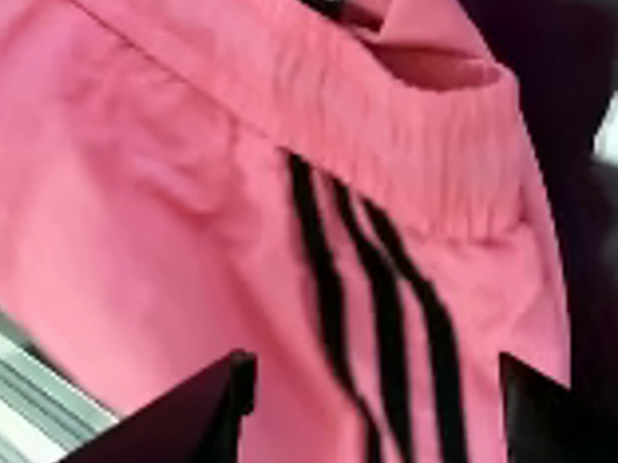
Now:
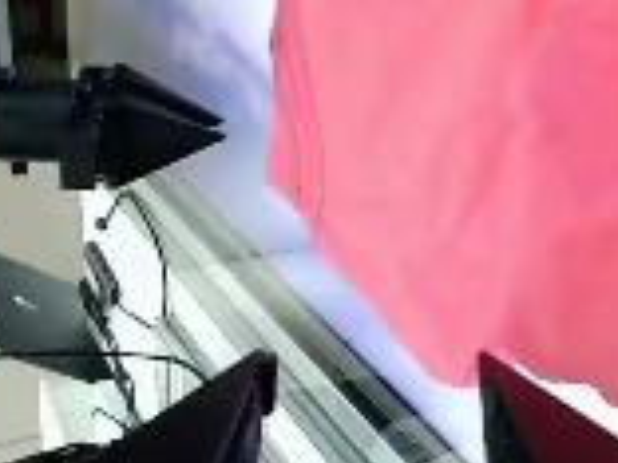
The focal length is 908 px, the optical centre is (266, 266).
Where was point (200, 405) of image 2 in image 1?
on the gripper
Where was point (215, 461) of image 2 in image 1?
on the gripper
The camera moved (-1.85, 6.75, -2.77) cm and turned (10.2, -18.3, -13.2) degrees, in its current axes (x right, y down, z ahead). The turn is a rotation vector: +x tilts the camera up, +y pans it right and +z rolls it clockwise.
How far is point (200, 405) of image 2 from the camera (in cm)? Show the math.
Match in image 1: it moves with the camera, so can't triangulate
Depth ≈ 14.0 cm
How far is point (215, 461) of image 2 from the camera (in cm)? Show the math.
Match in image 1: it moves with the camera, so can't triangulate
Depth ≈ 12.4 cm
